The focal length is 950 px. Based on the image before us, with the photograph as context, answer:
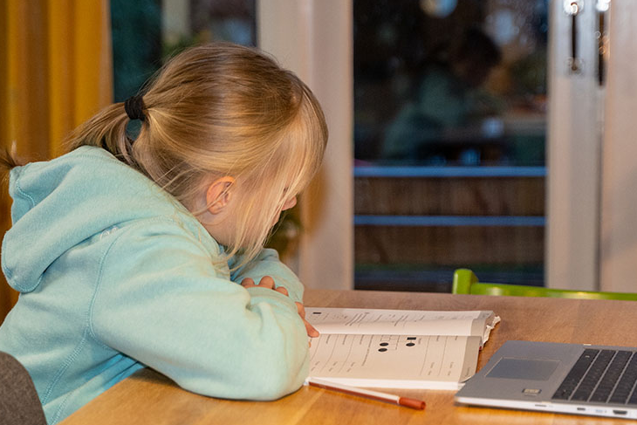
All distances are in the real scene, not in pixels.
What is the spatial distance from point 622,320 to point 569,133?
70.8 inches

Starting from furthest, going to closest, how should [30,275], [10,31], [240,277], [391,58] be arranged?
[391,58] > [10,31] > [240,277] > [30,275]

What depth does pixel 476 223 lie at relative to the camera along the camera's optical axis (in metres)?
3.32

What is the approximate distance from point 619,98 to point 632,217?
39 centimetres

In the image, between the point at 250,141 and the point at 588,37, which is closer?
the point at 250,141

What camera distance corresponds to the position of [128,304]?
1.10 m

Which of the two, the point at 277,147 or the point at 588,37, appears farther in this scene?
the point at 588,37

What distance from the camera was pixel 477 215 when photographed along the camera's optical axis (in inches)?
130

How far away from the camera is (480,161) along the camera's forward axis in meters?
3.26

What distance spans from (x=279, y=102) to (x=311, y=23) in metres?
1.99

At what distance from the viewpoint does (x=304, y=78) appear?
3249 mm

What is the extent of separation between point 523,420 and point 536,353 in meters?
0.25

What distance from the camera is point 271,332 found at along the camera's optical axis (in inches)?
42.2

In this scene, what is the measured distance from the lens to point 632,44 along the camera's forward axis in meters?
3.03

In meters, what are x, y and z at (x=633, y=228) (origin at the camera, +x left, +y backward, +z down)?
(-1.04, -3.11, 0.05)

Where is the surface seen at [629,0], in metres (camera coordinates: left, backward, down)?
(-0.99, -3.02, -0.68)

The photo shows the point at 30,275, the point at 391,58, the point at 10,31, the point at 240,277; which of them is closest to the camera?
the point at 30,275

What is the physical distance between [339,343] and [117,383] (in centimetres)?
30

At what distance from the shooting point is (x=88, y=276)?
117 centimetres

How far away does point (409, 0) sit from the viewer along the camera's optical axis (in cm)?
322

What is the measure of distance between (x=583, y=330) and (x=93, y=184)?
713 mm

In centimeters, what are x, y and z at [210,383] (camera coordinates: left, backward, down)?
(12, -106, 19)

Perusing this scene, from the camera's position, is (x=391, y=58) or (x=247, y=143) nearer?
(x=247, y=143)
